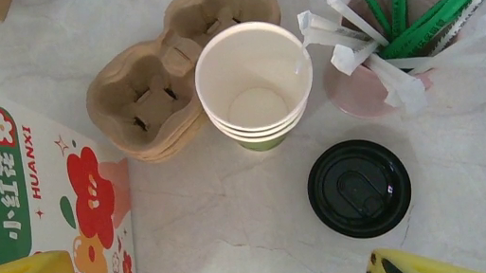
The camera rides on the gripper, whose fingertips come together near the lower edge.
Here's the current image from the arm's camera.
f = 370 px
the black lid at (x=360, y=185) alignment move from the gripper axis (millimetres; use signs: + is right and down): 140, 135
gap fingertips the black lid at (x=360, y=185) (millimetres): 303
